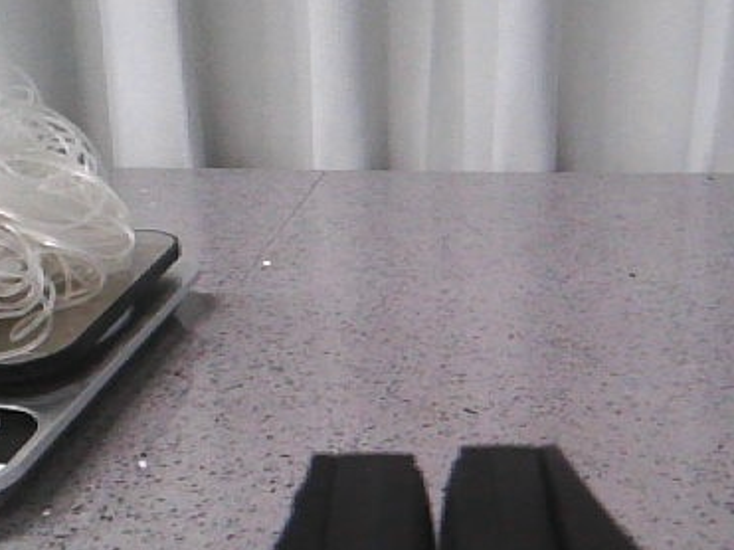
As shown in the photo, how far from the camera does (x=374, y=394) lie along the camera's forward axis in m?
0.397

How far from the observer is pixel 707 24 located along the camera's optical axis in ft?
2.233

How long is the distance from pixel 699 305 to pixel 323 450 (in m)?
0.221

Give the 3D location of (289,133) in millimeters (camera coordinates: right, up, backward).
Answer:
(-60, 110, -758)

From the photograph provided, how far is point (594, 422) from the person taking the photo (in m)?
0.372

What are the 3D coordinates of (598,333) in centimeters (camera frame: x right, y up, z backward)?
(10.7, -2.7, -44.7)

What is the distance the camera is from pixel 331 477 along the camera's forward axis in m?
0.099

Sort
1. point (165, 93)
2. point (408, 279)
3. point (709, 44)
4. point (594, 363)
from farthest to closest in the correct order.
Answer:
point (165, 93)
point (709, 44)
point (408, 279)
point (594, 363)

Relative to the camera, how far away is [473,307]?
0.481 metres

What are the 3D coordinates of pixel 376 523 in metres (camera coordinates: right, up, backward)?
(0.001, -0.023, -0.090)

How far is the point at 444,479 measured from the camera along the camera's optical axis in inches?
13.32

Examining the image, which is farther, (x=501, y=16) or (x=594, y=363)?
(x=501, y=16)

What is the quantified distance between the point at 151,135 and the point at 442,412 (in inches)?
17.79

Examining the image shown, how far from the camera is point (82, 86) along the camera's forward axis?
0.783m

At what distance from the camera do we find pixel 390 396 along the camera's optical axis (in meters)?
0.394

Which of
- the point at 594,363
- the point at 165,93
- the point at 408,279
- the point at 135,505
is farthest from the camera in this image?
the point at 165,93

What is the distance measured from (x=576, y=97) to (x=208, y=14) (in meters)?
0.283

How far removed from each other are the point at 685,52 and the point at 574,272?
0.265m

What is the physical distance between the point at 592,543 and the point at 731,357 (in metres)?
0.365

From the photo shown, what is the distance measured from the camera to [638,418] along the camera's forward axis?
1.228 feet

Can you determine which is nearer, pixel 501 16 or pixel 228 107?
pixel 501 16

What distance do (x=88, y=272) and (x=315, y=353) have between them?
0.102 metres

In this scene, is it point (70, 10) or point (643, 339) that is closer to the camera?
point (643, 339)
